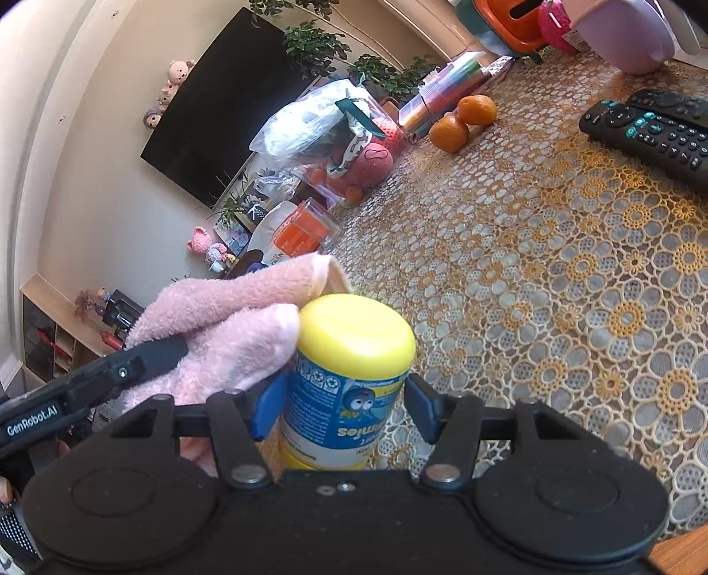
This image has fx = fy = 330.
(1) Depth estimate for the pink cloth at (x=230, y=322), please. [centimeters]
Solution: 13.5
(2) The container at (x=343, y=389) — depth? [centimeters]
Solution: 11.5
(3) depth from camera for the spot at pixel (x=186, y=104)
[centimeters]
Solution: 156.1
(4) distance from camera to the spot at pixel (x=230, y=201)? [centimeters]
Solution: 197.2
